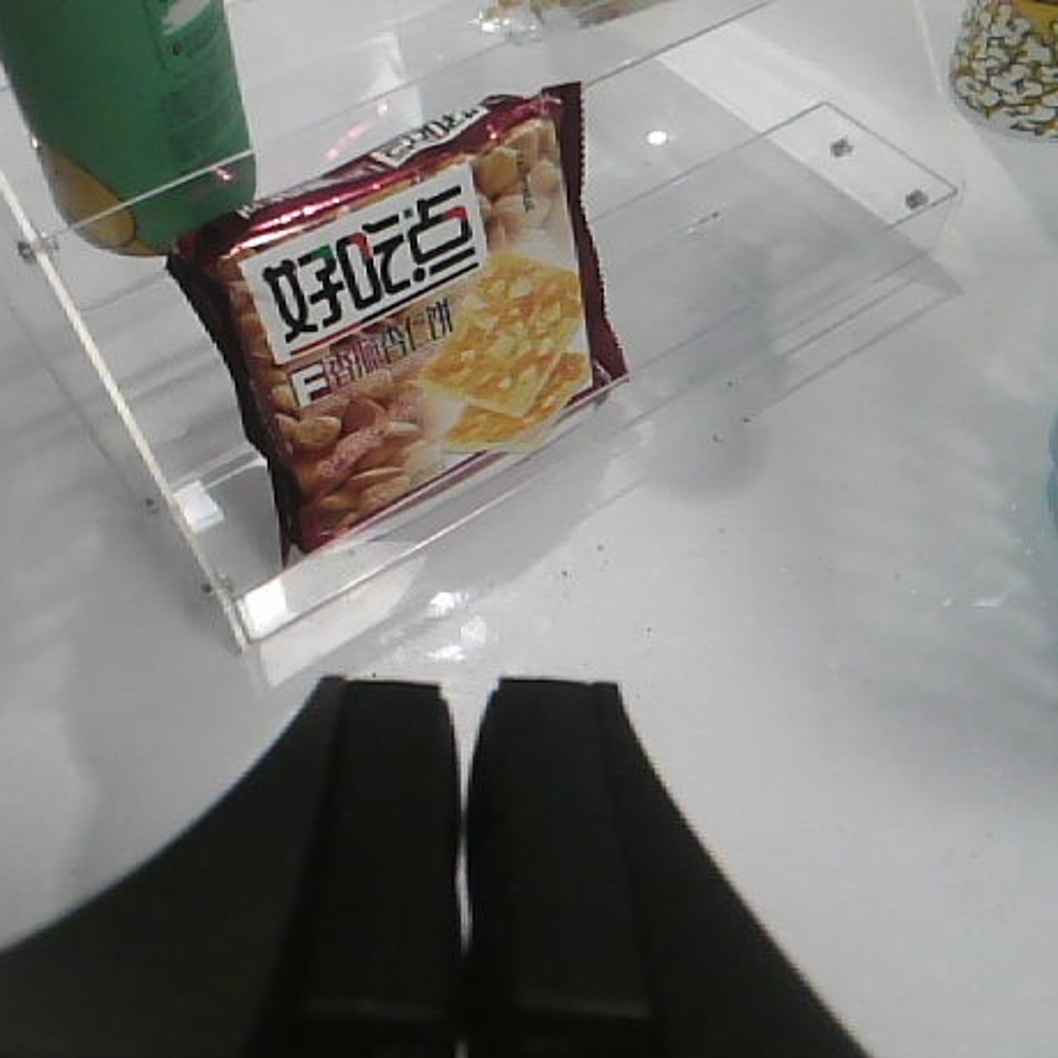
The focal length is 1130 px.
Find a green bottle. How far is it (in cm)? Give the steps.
Location: (123, 81)
Edge pixels: (33, 133), (237, 94)
Span in pixels = sqrt((237 - 33)^2 + (133 - 94)^2) = 208 px
Physical span: about 6.0 cm
Depth = focal length * physical span / span in pixels = 1130 * 6.0 / 208 = 32.6 cm
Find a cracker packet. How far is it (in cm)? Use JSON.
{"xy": [404, 310], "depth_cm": 36.0}
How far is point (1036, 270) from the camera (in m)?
0.49
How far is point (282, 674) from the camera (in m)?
0.39
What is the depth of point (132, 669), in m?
0.39
